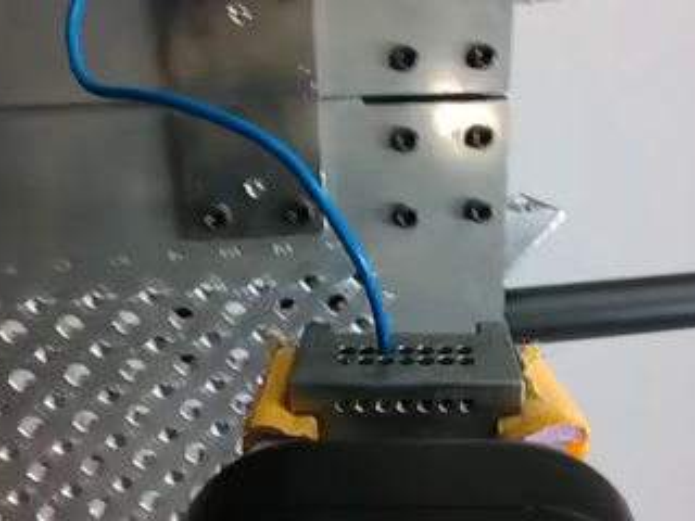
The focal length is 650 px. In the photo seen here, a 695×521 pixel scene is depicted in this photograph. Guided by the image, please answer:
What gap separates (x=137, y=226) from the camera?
0.247m

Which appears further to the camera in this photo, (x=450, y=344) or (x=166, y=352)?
(x=166, y=352)

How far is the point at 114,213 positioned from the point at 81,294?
0.109 ft

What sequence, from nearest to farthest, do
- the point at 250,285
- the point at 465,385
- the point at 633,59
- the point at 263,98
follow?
the point at 465,385 < the point at 263,98 < the point at 250,285 < the point at 633,59

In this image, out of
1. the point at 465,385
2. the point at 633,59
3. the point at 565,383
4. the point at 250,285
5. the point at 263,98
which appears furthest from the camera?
the point at 565,383

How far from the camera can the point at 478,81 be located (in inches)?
9.79

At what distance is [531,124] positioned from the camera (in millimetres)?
296

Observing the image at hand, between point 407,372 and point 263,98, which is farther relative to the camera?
point 263,98

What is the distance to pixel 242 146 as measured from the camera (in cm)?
24.0

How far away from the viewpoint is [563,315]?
310 mm

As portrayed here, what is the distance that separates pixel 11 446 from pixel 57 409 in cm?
2.4

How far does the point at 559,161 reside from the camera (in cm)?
30.3

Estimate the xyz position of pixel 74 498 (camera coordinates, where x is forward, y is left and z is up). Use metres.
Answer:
(0.271, 0.110, -0.096)

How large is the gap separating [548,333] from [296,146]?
155 millimetres

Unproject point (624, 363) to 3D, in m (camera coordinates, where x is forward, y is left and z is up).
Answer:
(0.327, -0.143, -0.053)

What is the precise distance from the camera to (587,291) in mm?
317

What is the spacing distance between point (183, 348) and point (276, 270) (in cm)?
4.8

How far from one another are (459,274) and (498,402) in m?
0.153

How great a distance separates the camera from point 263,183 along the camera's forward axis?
0.244m

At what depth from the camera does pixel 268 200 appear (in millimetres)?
246

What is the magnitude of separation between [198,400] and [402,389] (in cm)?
16.8

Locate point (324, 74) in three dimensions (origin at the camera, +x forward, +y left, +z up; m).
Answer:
(0.241, 0.008, 0.067)

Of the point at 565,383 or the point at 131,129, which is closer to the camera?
the point at 131,129
